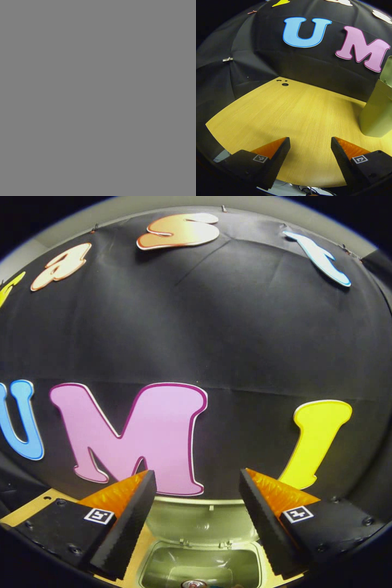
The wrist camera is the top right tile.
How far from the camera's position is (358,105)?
0.57 metres

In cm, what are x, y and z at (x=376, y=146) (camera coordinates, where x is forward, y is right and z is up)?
(22.5, 40.9, -28.8)

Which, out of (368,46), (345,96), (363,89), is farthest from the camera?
(345,96)

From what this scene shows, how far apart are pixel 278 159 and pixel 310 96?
54.3 centimetres

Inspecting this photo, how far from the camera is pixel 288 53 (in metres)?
0.60

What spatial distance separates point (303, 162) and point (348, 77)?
64.6 centimetres

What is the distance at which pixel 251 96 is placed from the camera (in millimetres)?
512

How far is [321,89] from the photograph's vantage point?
71.6cm

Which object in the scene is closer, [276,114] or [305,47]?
[276,114]

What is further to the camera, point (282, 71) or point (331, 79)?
point (282, 71)

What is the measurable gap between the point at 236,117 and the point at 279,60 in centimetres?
58.2

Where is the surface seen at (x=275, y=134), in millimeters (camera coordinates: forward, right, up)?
(308, -78, -159)

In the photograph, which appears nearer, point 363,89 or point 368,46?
point 368,46

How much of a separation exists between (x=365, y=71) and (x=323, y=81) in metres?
0.34

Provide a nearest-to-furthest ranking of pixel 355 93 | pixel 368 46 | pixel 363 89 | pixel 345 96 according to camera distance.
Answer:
pixel 368 46, pixel 363 89, pixel 355 93, pixel 345 96

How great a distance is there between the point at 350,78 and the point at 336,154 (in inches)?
24.42

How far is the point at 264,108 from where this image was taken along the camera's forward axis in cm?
43.5

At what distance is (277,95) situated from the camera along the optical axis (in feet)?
1.83

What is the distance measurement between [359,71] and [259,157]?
69.1 cm

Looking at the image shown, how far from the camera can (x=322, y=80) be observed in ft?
2.12

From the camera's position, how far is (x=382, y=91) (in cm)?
23.1

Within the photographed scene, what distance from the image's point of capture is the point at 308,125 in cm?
37.0

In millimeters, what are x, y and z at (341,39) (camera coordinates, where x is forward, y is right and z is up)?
(383, 279, 439)
